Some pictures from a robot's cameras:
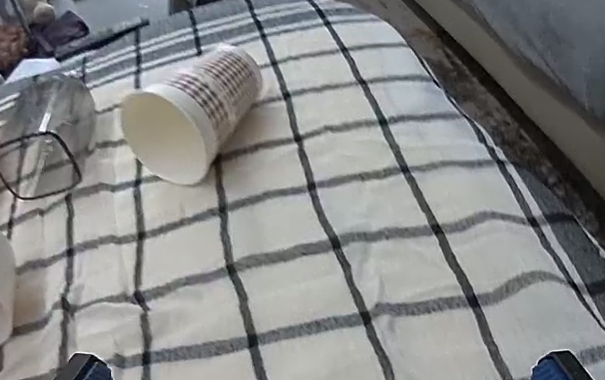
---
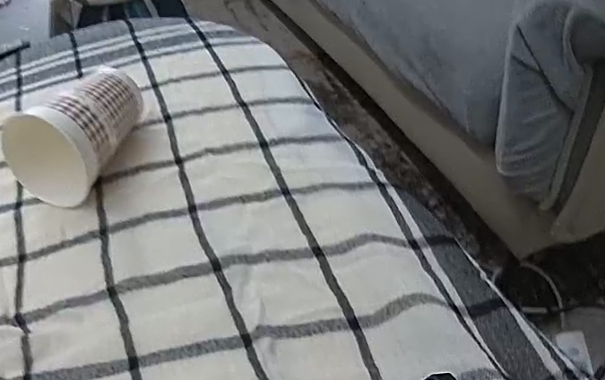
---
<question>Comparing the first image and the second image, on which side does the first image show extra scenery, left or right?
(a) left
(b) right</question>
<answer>(a) left</answer>
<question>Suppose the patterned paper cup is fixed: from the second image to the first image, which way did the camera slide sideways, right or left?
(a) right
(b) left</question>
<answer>(b) left</answer>
